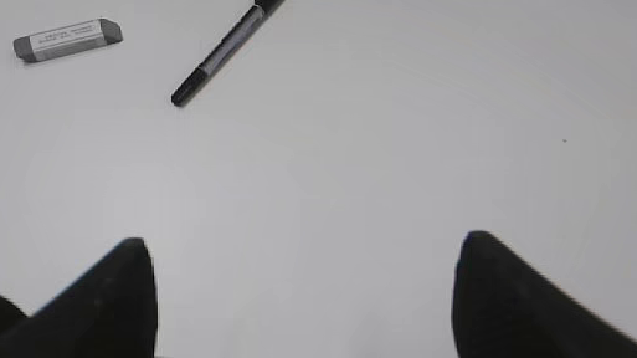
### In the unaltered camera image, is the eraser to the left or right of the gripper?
Left.

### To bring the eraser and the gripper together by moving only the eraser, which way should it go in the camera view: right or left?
Right.

